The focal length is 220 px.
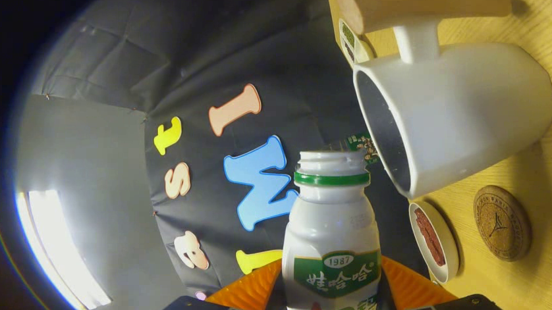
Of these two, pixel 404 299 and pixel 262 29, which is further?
pixel 262 29

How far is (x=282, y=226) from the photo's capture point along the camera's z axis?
2.649ft

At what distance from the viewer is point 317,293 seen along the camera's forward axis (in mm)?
87

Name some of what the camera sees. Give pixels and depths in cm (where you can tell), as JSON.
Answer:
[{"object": "small white round dish", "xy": [435, 241]}, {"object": "bottle", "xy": [331, 255], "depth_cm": 8.7}, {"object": "white cup", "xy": [467, 112]}, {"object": "wooden bar handle", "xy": [421, 2]}, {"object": "round cork coaster", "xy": [502, 223], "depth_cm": 11.4}]

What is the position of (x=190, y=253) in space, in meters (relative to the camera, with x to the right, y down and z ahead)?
(-0.510, 0.581, 1.003)

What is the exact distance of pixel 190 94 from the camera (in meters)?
1.150

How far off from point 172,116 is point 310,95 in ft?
2.750

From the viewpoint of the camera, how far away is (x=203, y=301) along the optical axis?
0.070 m

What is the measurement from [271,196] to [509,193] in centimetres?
79.2

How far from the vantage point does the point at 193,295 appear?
38.85 inches

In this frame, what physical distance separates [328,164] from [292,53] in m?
0.994

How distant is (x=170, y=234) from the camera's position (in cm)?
109.4

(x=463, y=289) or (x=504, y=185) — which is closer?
(x=504, y=185)

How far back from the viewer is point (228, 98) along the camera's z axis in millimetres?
1025

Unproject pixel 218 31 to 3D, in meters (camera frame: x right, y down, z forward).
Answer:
(-0.394, -0.810, 1.028)

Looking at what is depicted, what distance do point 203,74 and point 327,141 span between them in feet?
2.791

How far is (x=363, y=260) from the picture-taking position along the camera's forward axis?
87 millimetres

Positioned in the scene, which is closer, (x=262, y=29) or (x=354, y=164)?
(x=354, y=164)
